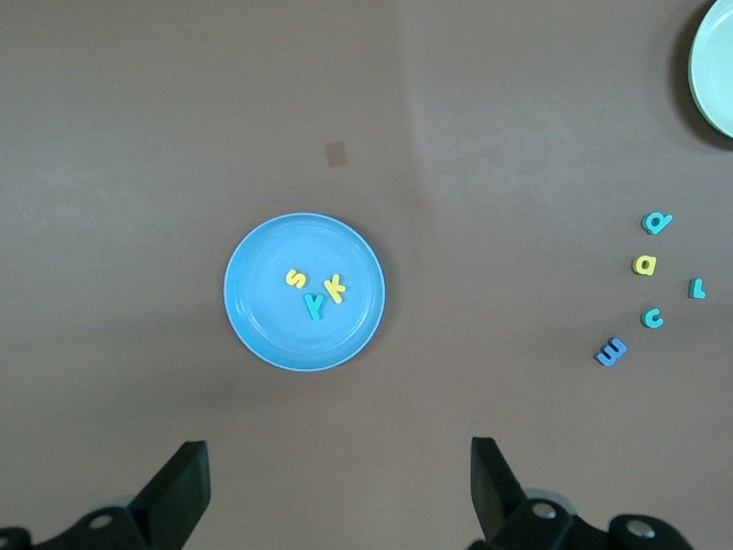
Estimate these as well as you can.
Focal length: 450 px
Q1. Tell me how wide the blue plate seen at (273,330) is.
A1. Around 19.9cm.

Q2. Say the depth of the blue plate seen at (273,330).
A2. Around 56.8cm.

